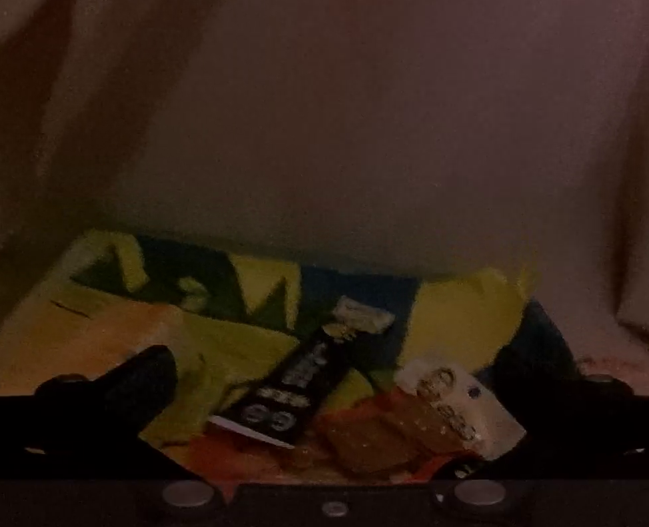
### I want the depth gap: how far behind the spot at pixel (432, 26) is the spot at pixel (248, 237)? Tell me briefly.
The spot at pixel (248, 237) sits 6.4 centimetres further back.

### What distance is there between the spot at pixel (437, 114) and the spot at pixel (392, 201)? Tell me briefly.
7.8 centimetres

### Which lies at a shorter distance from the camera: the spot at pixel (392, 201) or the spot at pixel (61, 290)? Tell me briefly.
The spot at pixel (61, 290), I think.

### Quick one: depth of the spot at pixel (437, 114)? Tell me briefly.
Roughly 36.6 centimetres.

